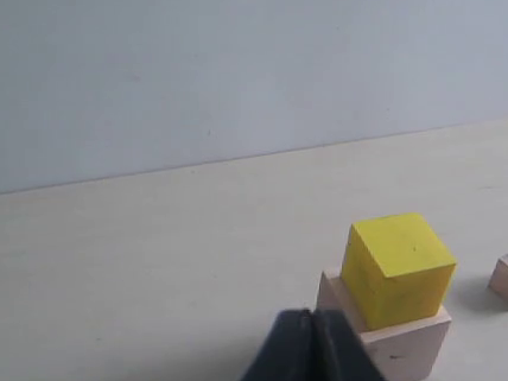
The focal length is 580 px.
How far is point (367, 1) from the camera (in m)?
0.66
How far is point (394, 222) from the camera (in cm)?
45.7
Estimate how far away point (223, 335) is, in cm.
52.5
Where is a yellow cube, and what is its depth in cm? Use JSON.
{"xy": [399, 266], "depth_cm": 41.9}
